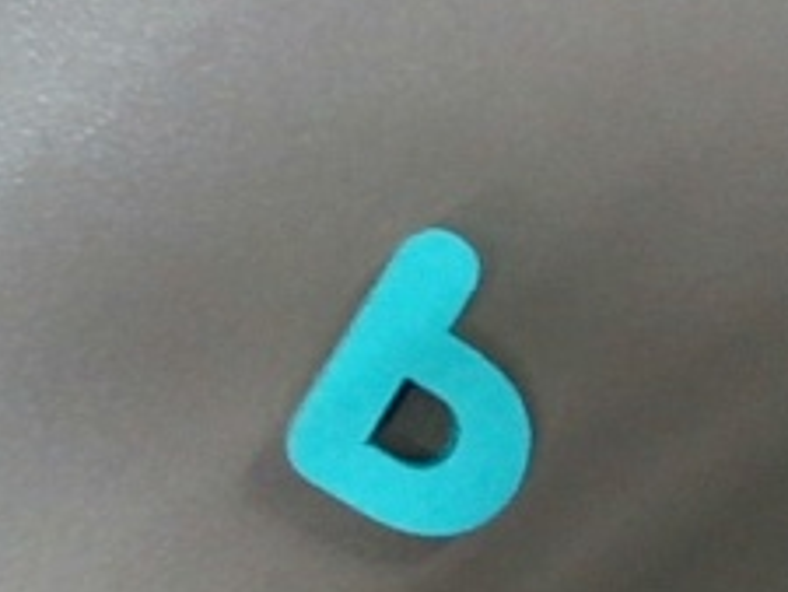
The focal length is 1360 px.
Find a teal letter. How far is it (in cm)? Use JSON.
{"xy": [401, 341], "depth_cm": 15.2}
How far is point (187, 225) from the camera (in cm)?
15.6
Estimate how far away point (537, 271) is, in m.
0.16
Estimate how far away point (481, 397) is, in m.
0.15
